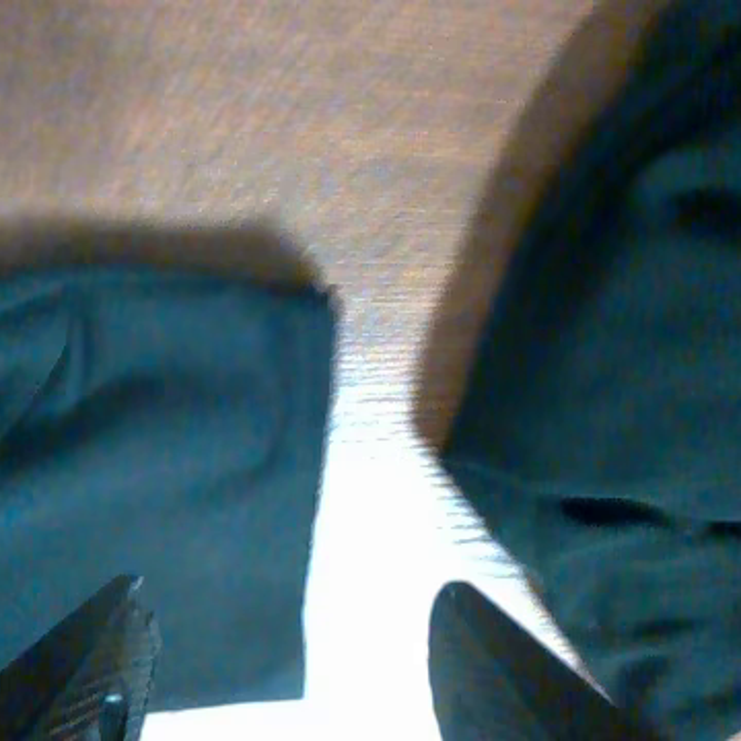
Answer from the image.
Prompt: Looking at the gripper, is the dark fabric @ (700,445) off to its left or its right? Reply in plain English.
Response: Measured against the claw, the dark fabric @ (700,445) lies right.

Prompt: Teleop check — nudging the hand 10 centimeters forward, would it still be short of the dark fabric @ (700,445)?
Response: No.

